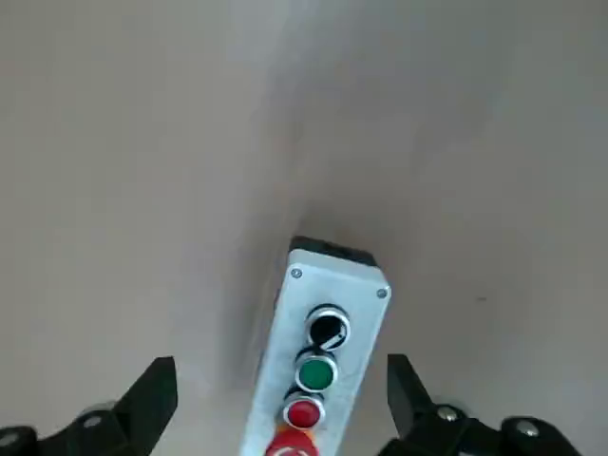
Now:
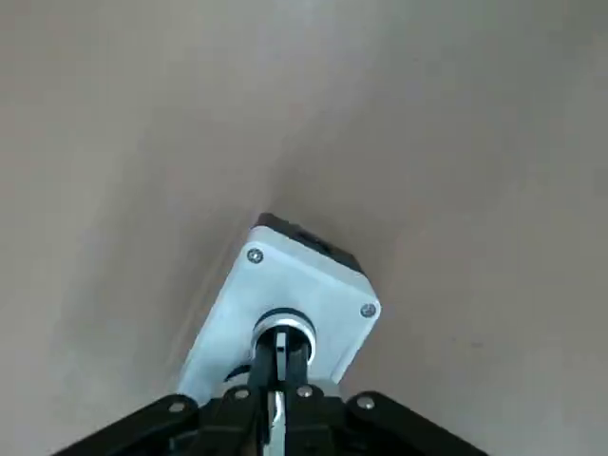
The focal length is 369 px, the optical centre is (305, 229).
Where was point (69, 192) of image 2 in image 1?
[155, 250]
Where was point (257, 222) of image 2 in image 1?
[293, 243]
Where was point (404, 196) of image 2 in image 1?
[397, 200]
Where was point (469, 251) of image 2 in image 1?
[458, 230]
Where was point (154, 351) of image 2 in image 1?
[237, 352]
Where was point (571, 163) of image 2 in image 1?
[524, 147]
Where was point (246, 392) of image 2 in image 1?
on the gripper
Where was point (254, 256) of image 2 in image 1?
[295, 273]
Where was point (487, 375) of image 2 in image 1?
[496, 322]
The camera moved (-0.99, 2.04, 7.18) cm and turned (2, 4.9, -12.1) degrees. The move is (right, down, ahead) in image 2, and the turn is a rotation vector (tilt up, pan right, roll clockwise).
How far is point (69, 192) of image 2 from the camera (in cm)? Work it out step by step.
Match in image 1: (155, 250)
Lens distortion: small
Corrected for the turn = (155, 250) rotated by (-2, -4.9, 12.1) degrees = (114, 227)
Parallax in x = 114 − 69 = 45 px
Pixels from centre = 114 − 305 = -191 px
Depth = (focal length × move right − pixels from centre × move ahead) ÷ parallax = (369 × (-0.99) − (-191) × 7.18) ÷ 45 = (-365.31 − (-1371.38)) ÷ 45 = 1006.07 ÷ 45 = 22.4 cm
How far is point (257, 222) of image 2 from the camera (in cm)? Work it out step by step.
Match in image 1: (293, 243)
Lens distortion: small
Corrected for the turn = (293, 243) rotated by (-2, -4.9, 12.1) degrees = (257, 250)
Parallax in y = 250 − 222 = 28 px
Pixels from centre = 250 − 229 = 21 px
Depth = (focal length × move down − pixels from centre × move ahead) ÷ parallax = (369 × 2.04 − 21 × 7.18) ÷ 28 = (752.76 − 150.78) ÷ 28 = 601.98 ÷ 28 = 21.5 cm
